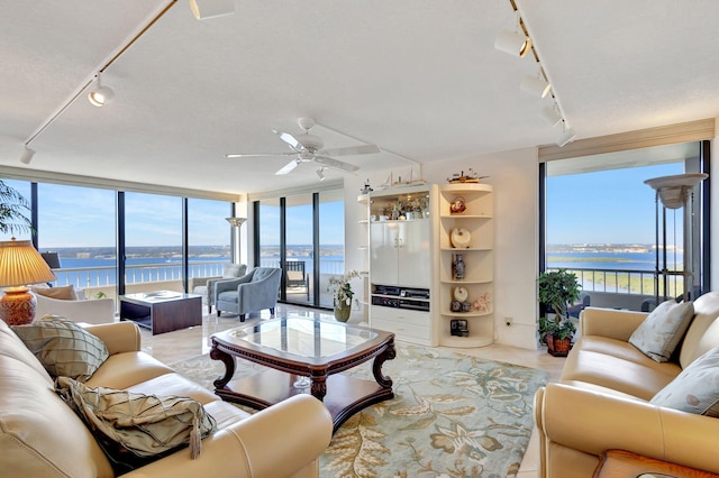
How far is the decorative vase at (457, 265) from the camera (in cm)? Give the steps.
Endpoints: (457, 253), (458, 280)
Physical span ≈ 33.2 cm
Apparent span = √((458 - 457)² + (280 - 253)²) = 27 px
Focal length ≈ 350 px
Distance from the camera = focal length · physical span / apparent span = 350 · 33.2 / 27 = 430.4 cm
